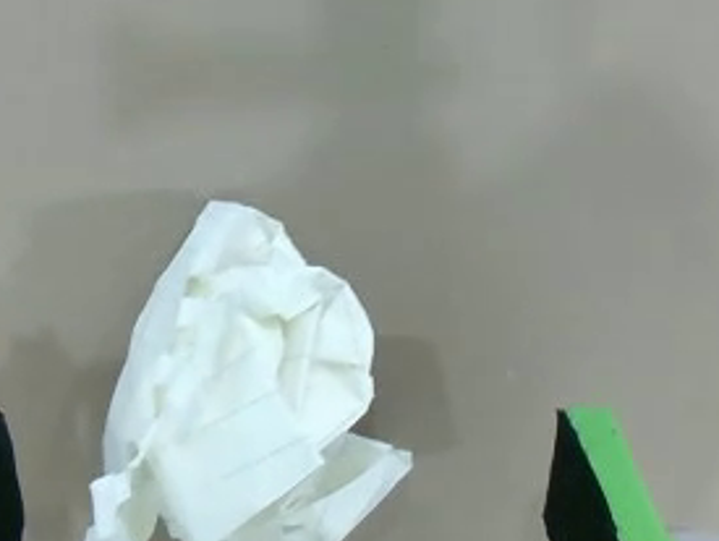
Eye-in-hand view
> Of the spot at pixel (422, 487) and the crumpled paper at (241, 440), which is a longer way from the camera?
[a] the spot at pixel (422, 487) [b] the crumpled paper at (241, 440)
[a]
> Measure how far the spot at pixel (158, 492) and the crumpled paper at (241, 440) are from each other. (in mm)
15 mm.
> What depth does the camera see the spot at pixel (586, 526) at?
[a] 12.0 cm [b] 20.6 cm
[a]
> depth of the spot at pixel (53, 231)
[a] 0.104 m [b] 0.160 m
[b]
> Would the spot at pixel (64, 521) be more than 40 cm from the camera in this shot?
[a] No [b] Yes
[a]
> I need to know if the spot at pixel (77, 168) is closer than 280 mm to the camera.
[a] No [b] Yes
[b]
